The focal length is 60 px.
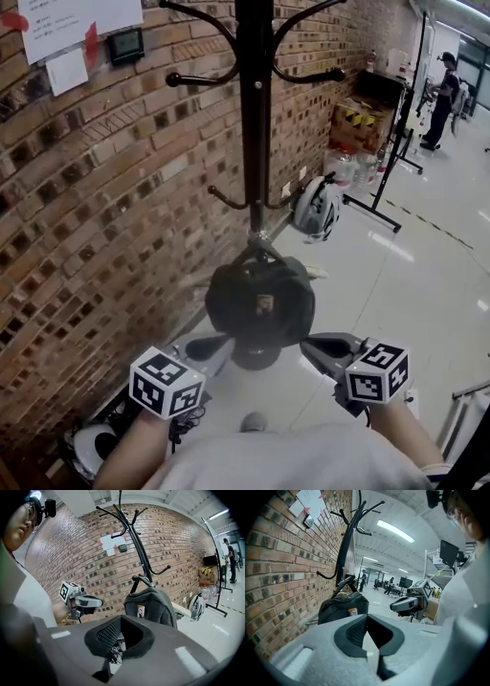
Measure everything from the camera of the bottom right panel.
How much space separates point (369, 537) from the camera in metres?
2.248

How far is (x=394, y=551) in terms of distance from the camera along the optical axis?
2.916m

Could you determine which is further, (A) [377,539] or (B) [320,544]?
(A) [377,539]

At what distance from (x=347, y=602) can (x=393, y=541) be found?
308.1cm

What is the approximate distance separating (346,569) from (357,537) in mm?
1873

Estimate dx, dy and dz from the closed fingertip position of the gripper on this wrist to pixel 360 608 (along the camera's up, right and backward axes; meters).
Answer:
(-0.050, -0.041, -0.164)

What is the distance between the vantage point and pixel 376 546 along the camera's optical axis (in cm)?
296.7

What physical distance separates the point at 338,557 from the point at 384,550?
3798 millimetres

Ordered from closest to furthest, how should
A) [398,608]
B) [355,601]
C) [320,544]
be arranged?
[398,608]
[355,601]
[320,544]

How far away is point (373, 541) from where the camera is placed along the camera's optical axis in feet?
8.239

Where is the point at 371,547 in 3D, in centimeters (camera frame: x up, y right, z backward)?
(251.0, 24.7, -319.4)

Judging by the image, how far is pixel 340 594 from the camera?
0.959 feet

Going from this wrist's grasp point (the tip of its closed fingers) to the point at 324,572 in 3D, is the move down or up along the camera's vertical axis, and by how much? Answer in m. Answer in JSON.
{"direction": "up", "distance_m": 0.264}

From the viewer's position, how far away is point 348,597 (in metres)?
0.240

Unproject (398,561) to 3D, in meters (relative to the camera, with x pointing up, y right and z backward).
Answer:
(1.971, 2.399, -3.871)

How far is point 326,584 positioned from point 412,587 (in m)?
1.059

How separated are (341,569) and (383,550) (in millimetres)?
3794

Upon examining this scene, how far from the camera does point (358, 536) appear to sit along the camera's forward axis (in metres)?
2.256

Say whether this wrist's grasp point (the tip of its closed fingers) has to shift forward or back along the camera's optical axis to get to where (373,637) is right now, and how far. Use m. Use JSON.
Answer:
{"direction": "back", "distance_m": 0.024}

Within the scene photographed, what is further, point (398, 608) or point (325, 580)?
point (325, 580)

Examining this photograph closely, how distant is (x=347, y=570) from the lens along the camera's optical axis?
256.7cm

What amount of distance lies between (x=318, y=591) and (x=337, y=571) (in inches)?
24.24

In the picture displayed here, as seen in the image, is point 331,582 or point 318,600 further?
point 331,582

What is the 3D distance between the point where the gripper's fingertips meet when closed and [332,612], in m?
0.160

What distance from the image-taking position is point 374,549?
335.2cm

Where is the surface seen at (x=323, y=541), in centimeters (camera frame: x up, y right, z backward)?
(53.1, -50.0, -45.4)

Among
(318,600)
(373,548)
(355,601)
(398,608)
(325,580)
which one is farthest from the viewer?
(373,548)
